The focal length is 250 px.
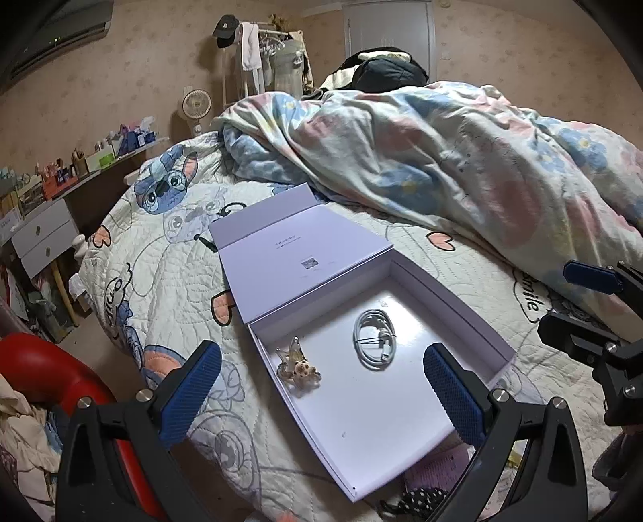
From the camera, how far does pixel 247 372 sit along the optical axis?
0.274 meters

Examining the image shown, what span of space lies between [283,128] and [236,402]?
26.57 inches

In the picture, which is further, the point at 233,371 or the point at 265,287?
the point at 265,287

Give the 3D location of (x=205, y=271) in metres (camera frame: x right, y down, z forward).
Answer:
(-0.203, 0.000, 0.402)

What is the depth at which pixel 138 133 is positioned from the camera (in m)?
0.948

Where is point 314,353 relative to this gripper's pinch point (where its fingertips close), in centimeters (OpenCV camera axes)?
(-0.7, 6.7, 16.5)

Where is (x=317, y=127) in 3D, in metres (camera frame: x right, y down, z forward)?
(-0.007, -0.365, 0.550)

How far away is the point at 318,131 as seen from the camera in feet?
1.801

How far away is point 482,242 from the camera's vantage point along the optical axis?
0.396 metres

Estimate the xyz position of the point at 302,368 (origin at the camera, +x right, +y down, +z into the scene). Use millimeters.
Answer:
(-19, 105, 252)

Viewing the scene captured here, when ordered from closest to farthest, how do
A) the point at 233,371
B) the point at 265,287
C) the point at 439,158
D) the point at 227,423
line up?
the point at 227,423
the point at 233,371
the point at 265,287
the point at 439,158

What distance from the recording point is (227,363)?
0.280 metres

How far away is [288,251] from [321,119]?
40.4cm

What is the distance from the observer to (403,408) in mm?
230

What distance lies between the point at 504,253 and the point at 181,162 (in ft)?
2.801

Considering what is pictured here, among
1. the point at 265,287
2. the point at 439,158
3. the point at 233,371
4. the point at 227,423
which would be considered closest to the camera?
the point at 227,423

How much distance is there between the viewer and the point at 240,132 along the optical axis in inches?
25.51

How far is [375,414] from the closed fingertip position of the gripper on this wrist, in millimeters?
168

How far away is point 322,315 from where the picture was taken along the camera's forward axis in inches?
13.16

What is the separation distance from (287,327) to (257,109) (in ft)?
2.317

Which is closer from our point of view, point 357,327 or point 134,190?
point 357,327

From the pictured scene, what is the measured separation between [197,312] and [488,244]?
0.524m

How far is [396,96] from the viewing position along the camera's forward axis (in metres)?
0.471

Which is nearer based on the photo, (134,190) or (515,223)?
(515,223)

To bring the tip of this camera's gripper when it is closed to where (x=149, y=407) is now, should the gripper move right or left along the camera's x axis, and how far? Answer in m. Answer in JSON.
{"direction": "left", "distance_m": 0.055}

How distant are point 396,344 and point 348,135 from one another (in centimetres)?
46.8

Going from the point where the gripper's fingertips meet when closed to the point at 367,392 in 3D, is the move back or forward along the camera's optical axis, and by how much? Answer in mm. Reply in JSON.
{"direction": "forward", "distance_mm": 120}
